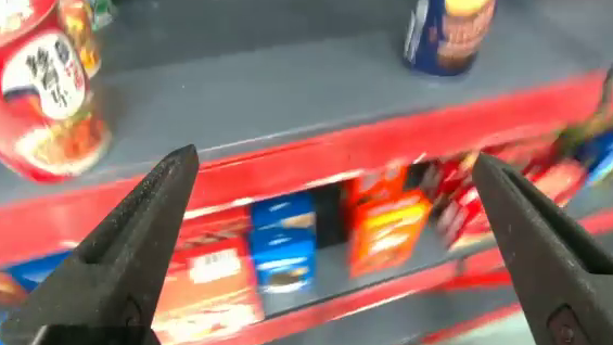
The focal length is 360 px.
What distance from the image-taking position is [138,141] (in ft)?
0.91

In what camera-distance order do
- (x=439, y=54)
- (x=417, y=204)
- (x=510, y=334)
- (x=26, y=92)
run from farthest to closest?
(x=510, y=334) > (x=417, y=204) > (x=439, y=54) > (x=26, y=92)

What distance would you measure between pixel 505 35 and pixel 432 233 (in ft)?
1.42

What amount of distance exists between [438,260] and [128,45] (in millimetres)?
606

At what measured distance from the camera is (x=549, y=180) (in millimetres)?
547

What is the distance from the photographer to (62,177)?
0.25 meters

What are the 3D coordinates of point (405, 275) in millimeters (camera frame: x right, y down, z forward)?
(183, 189, 651)

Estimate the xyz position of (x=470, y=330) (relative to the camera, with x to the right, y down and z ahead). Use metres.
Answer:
(0.490, 0.471, 1.045)

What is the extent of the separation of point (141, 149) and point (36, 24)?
105mm

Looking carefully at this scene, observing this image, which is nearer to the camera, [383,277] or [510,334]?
[383,277]

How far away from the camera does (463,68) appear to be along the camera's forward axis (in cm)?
31.4

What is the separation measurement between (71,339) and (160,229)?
1.43 inches

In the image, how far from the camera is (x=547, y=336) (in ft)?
0.28

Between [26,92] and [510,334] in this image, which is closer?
[26,92]

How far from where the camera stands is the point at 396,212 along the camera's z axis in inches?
20.72

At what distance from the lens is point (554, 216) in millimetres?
94

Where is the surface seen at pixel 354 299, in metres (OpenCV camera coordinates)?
(0.087, 0.230, 0.636)

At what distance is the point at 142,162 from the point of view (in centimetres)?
26.6

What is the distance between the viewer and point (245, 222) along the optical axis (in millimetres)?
547

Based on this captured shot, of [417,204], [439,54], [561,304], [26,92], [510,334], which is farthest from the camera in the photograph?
[510,334]

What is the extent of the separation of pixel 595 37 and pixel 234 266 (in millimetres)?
472

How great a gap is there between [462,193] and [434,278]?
0.18m

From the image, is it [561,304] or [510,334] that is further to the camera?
[510,334]
